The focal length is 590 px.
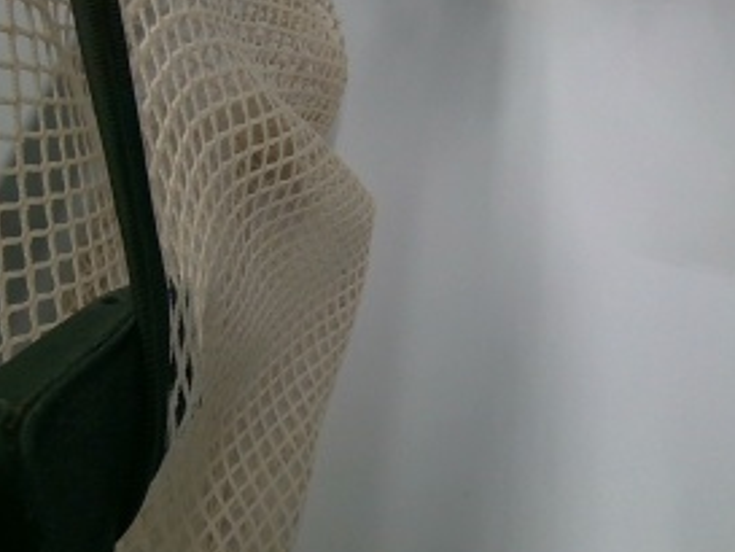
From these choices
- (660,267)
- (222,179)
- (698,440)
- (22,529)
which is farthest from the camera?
(660,267)

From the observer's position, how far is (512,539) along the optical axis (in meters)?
0.184

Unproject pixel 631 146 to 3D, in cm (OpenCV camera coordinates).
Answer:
(11.4, -5.6, 24.1)

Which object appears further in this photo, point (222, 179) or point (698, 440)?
point (698, 440)

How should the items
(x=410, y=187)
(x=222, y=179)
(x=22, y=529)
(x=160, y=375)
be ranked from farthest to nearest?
(x=410, y=187), (x=222, y=179), (x=160, y=375), (x=22, y=529)

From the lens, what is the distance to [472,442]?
0.655 feet

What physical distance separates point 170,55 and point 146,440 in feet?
0.313

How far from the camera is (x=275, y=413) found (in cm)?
19.5

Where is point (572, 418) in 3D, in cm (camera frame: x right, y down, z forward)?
(7.1, 5.0, 19.7)

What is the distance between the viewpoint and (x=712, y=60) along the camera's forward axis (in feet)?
0.833

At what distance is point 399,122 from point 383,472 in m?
0.153

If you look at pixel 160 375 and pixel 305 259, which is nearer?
pixel 160 375

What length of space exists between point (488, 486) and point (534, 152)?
0.139 metres

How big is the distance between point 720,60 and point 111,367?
0.287 metres

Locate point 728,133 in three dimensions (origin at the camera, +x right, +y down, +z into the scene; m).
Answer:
(0.156, -0.062, 0.236)

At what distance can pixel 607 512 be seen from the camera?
0.182m

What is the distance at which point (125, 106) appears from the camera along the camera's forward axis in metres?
0.071

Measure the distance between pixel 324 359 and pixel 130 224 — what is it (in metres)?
0.144

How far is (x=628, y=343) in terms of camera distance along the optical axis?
8.07 inches

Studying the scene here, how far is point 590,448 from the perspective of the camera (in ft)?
0.629

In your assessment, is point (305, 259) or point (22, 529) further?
point (305, 259)

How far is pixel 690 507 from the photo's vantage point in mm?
179
